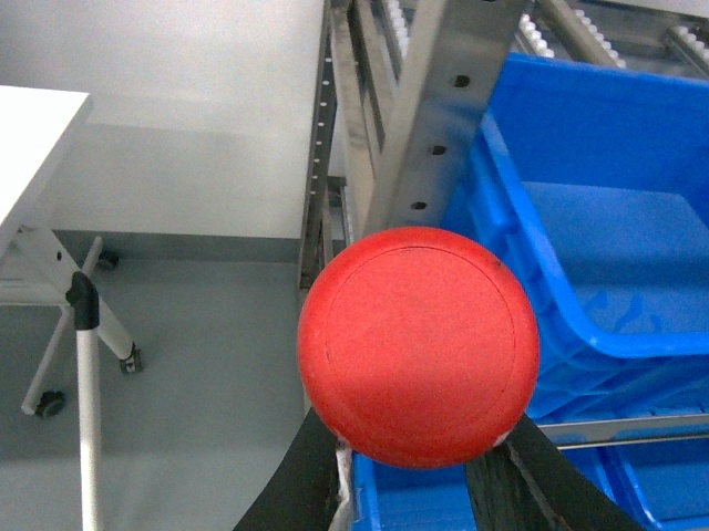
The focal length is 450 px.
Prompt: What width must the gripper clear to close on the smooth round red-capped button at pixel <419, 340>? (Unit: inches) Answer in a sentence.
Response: The smooth round red-capped button at pixel <419, 340> is approximately 1.4 inches in width.

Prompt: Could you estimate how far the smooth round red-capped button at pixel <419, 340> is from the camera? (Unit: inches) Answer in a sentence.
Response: The z-distance from the camera to the smooth round red-capped button at pixel <419, 340> is 2.6 inches.

